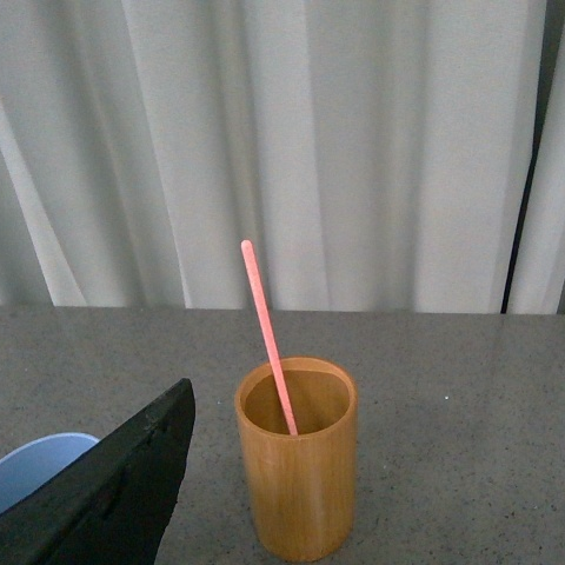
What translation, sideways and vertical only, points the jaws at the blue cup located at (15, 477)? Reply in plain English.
Just 21.6 cm to the left and 18.3 cm down.
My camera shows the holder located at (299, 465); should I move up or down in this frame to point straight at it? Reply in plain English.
Down, in the image.
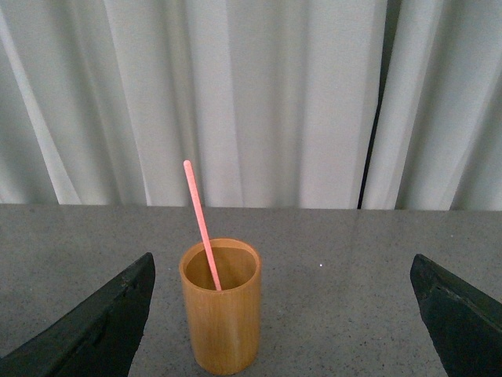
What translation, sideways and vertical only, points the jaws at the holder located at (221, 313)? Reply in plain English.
Just 3.6 cm to the left and 17.1 cm down.
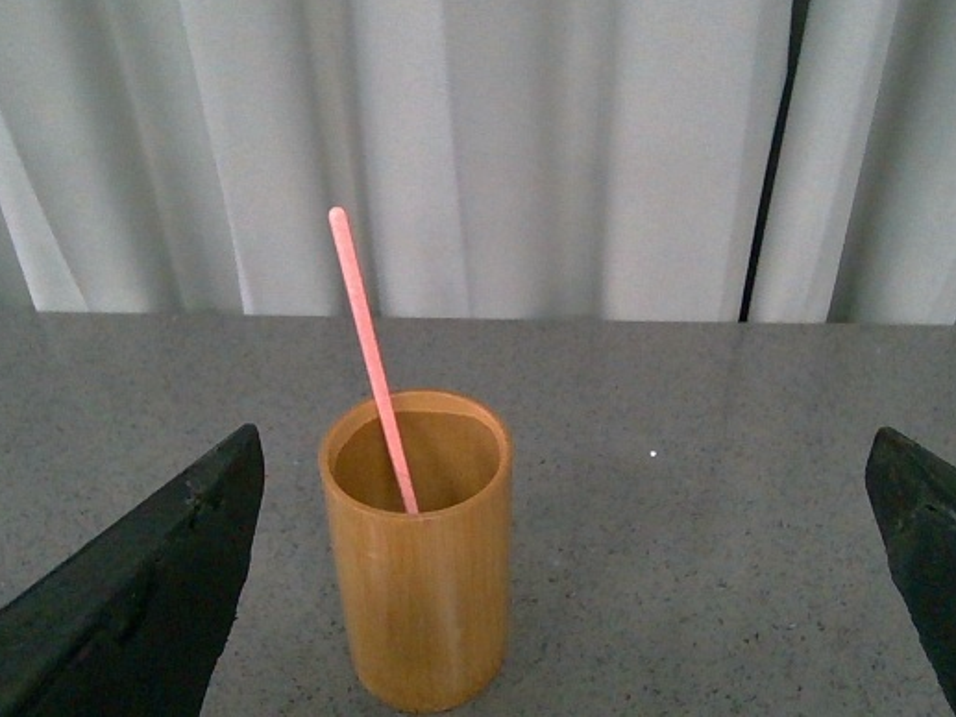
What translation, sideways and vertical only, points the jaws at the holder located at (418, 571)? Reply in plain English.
Just 3.7 cm to the left and 17.3 cm down.
